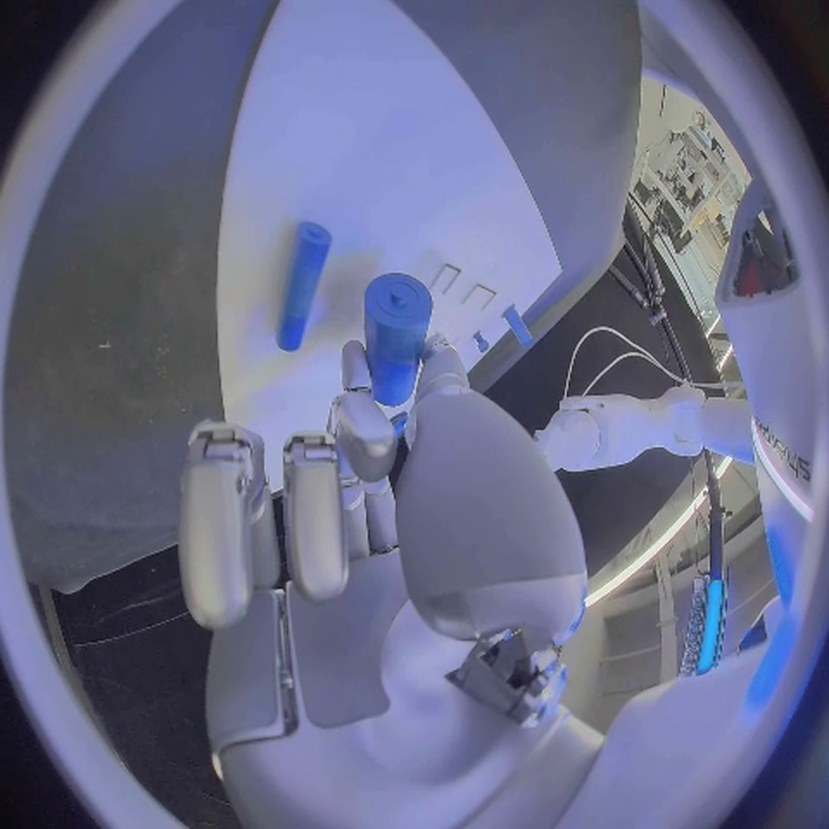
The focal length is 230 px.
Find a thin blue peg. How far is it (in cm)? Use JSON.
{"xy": [304, 284], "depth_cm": 8.2}
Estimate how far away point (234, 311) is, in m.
0.08
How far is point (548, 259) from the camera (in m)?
0.23
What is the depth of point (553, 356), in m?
0.65
